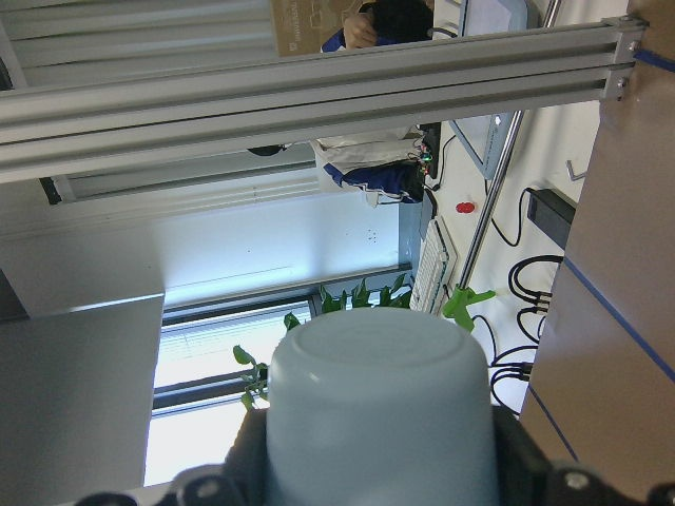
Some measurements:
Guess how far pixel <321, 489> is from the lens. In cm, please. 10.8 cm
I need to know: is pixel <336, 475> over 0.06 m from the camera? Yes
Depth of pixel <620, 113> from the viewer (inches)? 17.8 in
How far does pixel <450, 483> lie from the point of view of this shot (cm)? 10.9 cm
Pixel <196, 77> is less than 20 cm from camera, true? No
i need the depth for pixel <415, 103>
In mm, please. 403 mm
